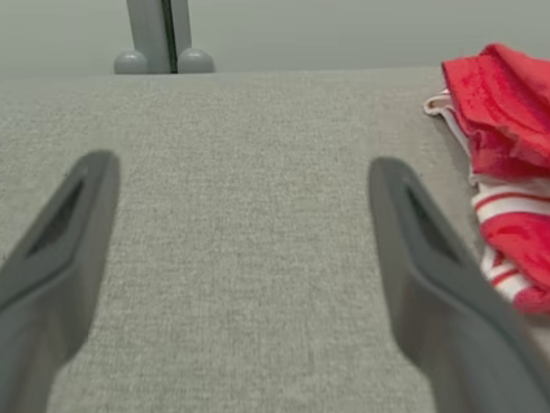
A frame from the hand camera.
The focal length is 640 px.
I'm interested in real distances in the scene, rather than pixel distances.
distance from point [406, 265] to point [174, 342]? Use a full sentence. The segment joining point [406, 265] and point [174, 342] has a length of 5.9 in.
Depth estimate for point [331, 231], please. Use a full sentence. The distance between the lens and point [331, 231] is 10.4 in.
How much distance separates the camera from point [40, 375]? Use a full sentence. In camera coordinates, point [40, 375] has a depth of 3.0 in.
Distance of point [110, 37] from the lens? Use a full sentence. Point [110, 37] is at a depth of 26.5 in.
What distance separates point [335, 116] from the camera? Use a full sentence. Seen from the camera, point [335, 116] lies at a depth of 13.5 in.
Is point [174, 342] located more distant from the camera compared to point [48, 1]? No.
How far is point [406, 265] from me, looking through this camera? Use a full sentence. Measured from the camera, point [406, 265] is 3.4 in away.
